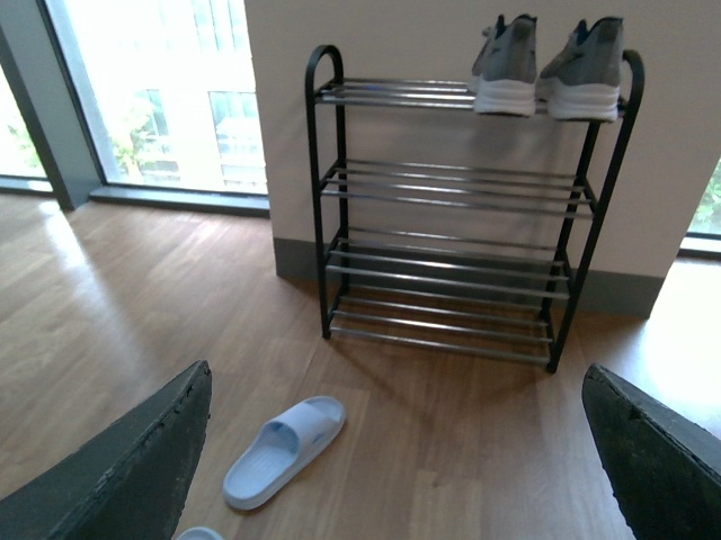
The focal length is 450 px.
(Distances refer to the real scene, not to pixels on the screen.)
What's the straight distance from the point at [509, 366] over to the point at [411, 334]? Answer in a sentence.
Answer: It's about 20.6cm.
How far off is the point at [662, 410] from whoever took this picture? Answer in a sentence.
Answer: It's about 8.1cm away.
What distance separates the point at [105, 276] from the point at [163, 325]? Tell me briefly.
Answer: About 30.3cm apart.
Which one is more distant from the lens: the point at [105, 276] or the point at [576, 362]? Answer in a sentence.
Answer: The point at [105, 276] lies farther out.
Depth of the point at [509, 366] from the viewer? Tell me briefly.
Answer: Roughly 87.0cm from the viewpoint.
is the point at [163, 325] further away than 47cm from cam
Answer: yep
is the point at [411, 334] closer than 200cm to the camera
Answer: yep
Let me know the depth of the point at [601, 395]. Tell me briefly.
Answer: Somewhere near 9.2cm.
